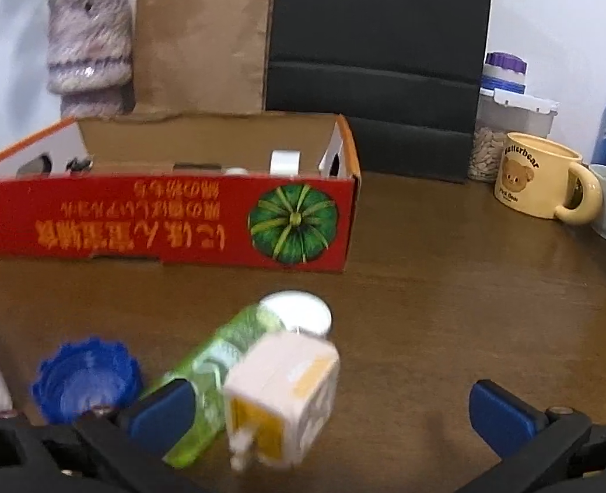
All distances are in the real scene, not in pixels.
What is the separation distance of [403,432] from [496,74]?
17.98 inches

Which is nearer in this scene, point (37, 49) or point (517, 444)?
point (517, 444)

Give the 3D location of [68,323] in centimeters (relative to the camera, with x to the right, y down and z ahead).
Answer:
(-14.9, 4.5, 24.2)

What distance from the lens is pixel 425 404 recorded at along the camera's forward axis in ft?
0.66

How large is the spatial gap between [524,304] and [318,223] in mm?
161

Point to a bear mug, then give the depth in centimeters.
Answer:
(538, 184), 42.5 centimeters

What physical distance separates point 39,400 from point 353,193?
0.22 metres

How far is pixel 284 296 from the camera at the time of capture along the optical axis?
0.817 ft

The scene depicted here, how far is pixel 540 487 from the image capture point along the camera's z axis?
59mm

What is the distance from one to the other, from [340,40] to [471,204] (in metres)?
0.24

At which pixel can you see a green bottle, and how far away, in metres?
(207, 373), 0.173 metres

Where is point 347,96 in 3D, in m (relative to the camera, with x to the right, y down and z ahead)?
(0.051, -0.181, 0.498)

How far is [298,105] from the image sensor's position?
0.51 m

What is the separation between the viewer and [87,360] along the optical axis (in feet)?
0.62

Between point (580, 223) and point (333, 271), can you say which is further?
point (580, 223)

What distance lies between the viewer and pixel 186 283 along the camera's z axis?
0.943ft

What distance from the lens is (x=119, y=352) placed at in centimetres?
19.2

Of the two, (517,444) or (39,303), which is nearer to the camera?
(517,444)

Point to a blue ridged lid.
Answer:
[85,379]

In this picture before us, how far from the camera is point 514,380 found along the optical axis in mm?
215
